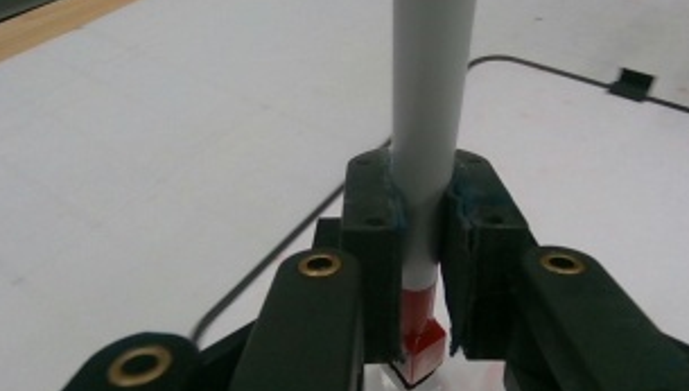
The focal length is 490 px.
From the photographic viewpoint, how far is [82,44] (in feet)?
0.969

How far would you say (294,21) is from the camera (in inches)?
11.72

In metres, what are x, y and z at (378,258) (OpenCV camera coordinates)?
(0.006, 0.011, 0.082)

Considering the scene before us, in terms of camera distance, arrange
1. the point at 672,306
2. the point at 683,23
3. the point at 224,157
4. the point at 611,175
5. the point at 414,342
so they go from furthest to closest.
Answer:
1. the point at 683,23
2. the point at 224,157
3. the point at 611,175
4. the point at 672,306
5. the point at 414,342

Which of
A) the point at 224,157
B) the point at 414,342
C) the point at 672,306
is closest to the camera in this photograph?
the point at 414,342

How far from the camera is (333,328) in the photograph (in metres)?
0.063

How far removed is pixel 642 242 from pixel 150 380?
157 mm

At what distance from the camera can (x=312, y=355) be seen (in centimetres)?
5.8

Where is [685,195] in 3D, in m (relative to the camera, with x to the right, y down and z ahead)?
(0.125, 0.000, 0.169)

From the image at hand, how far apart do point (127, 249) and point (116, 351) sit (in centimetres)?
12.6

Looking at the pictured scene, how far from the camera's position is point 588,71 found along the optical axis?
0.237 meters

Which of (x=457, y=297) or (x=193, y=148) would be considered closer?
(x=457, y=297)

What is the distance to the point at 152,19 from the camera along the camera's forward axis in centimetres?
31.3

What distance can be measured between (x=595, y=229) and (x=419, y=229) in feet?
0.314

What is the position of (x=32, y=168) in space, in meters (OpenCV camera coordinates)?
(-0.131, -0.011, 0.219)

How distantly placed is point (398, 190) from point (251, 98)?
0.536ft

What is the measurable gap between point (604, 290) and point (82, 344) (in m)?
0.151

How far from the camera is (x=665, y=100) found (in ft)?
0.705

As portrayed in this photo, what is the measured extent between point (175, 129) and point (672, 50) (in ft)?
0.823

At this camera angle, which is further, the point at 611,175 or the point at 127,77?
the point at 127,77

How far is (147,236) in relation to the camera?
18.5 centimetres

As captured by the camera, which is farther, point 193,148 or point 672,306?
point 193,148

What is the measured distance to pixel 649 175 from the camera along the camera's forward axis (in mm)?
178
